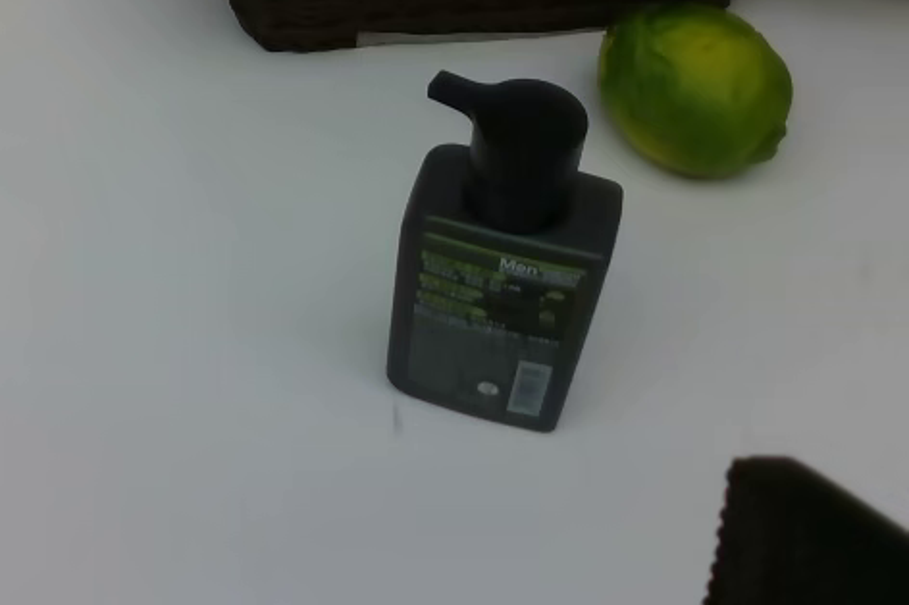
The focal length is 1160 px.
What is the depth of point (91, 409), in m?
0.417
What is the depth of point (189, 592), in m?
0.375
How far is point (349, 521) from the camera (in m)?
0.391
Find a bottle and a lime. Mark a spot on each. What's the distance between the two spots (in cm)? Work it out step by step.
Bottle: pixel (509, 234), depth ≈ 34.7 cm
Lime: pixel (698, 89), depth ≈ 46.0 cm
Gap in the image plane ≈ 10.8 cm
Depth gap = 46.0 - 34.7 = 11.3 cm
Total distance = sqrt(gap in the image plane^2 + depth gap^2) = sqrt(10.8^2 + 11.3^2) = 15.6 cm
